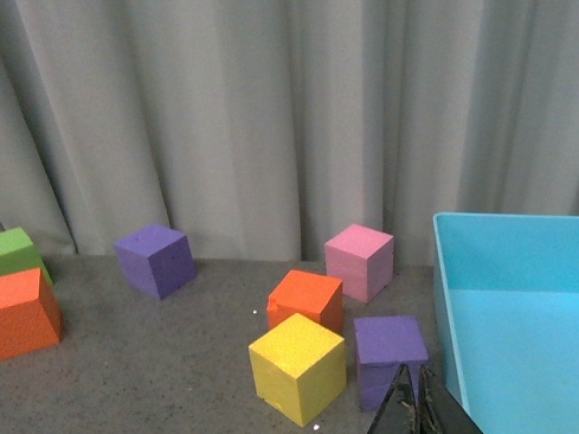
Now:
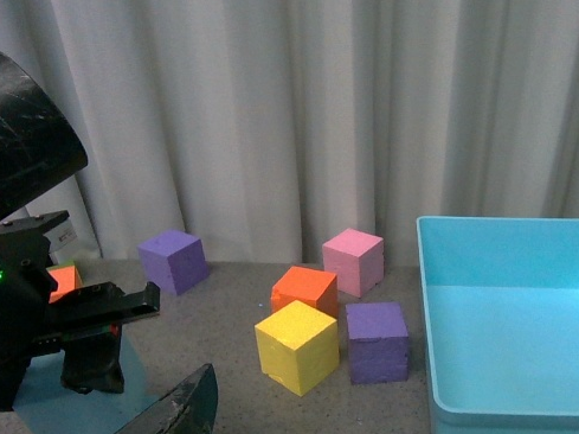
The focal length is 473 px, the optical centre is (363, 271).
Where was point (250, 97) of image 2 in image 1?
[242, 73]
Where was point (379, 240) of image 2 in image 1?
[389, 238]
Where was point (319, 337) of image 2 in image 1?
[324, 360]
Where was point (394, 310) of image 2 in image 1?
[411, 325]
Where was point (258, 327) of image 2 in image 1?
[253, 348]
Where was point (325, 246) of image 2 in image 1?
[327, 244]
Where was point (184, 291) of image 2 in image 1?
[168, 294]
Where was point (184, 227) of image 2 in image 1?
[168, 220]
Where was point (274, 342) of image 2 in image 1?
[271, 366]
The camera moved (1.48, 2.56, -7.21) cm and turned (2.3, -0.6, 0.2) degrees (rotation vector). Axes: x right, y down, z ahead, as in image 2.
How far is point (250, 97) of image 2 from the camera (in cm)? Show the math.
Same point in image 1: (242, 73)
Lens distortion: small
With the camera's turn undone = (242, 73) rotated by (-2.3, 0.6, -0.2) degrees = (248, 96)
Shift in x = 248 - 250 = -2 px, too small to triangulate
Depth by eye ≈ 58.3 cm
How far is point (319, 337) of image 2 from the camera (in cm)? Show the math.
Same point in image 1: (324, 360)
Lens distortion: small
With the camera's turn undone = (324, 360) rotated by (-2.3, 0.6, -0.2) degrees = (329, 380)
Shift in y = 380 - 337 = 43 px
Pixels from centre = 380 - 271 = 109 px
Depth = (focal length · move down - pixels from centre · move ahead) / shift = (473 · 2.56 - 109 · (-7.21)) / 43 = (1210.88 - (-785.89)) / 43 = 1996.77 / 43 = 46.4 cm
